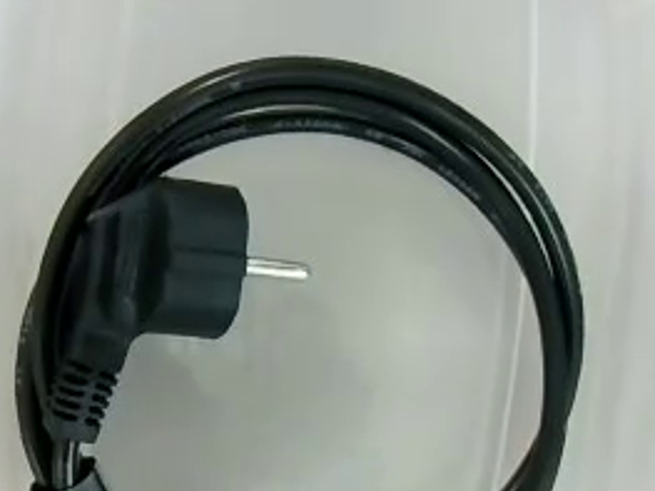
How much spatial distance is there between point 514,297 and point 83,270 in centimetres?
12.6

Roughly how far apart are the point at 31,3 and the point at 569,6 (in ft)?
0.511

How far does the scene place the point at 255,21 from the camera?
0.806ft

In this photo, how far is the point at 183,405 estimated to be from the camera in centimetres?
24.3

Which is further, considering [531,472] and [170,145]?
[531,472]

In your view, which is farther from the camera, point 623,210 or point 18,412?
point 623,210

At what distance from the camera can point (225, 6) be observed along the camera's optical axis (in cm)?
24.4

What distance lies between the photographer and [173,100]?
0.690 feet

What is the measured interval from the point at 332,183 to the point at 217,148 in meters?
0.039

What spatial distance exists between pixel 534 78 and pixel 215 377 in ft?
0.416

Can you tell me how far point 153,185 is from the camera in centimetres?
20.3

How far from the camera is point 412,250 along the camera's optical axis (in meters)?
0.255

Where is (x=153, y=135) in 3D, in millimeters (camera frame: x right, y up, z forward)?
(-40, 26, 209)

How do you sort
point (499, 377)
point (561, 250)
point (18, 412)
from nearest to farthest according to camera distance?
1. point (18, 412)
2. point (561, 250)
3. point (499, 377)

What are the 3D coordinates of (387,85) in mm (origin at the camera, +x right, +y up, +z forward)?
(15, 39, 222)

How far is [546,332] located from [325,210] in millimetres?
69

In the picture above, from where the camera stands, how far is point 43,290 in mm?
206

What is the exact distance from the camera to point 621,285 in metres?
0.250

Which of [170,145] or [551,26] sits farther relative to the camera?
[551,26]

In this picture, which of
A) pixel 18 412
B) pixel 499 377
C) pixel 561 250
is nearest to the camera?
pixel 18 412

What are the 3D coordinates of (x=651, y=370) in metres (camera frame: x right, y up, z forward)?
(0.088, -0.032, 0.232)

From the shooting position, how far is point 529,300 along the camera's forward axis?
261 mm

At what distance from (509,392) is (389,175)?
72 mm
